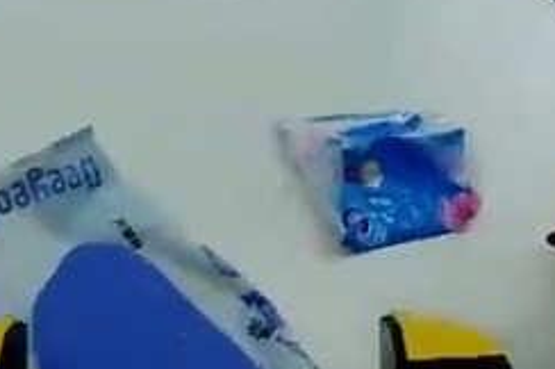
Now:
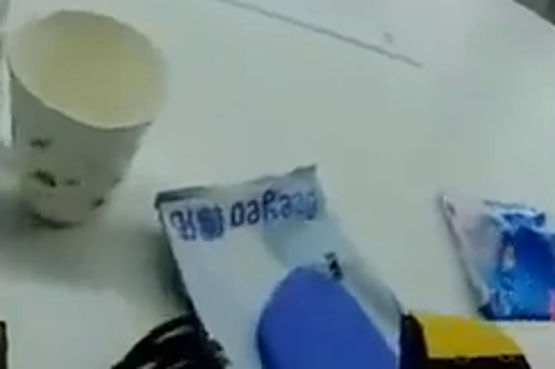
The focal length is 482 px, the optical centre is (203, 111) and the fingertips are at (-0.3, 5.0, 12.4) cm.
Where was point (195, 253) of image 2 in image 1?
out of view
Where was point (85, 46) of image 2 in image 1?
out of view
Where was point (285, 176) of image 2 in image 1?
[48, 149]
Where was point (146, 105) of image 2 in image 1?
out of view
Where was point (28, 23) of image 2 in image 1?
out of view
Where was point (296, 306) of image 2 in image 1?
[79, 287]
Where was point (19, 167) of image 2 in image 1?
out of view
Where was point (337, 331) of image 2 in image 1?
[135, 307]
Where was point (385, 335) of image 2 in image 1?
[198, 303]
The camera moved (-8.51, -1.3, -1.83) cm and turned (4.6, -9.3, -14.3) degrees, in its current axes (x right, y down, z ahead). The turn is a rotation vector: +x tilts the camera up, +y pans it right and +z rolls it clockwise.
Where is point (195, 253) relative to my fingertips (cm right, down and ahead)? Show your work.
In image 1: out of view, so can't triangulate
Depth: about 21.6 cm
Right of the camera: about -0.4 cm
Down from the camera: about 6.6 cm
From the fingertips = (right, down, depth) - fingertips = (-0.4, 6.6, 21.6) - (-0.3, 5.0, 12.4) = (-0.1, 1.6, 9.2) cm
Would closing now pinch that exact spot? no
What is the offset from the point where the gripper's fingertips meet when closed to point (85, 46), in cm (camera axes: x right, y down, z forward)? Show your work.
In image 1: out of view, so can't triangulate
Depth: about 20.6 cm
Right of the camera: about -5.2 cm
Down from the camera: about -2.8 cm
From the fingertips = (right, down, depth) - fingertips = (-5.2, -2.8, 20.6) - (-0.3, 5.0, 12.4) = (-4.9, -7.8, 8.2) cm
Would closing now pinch that exact spot? no
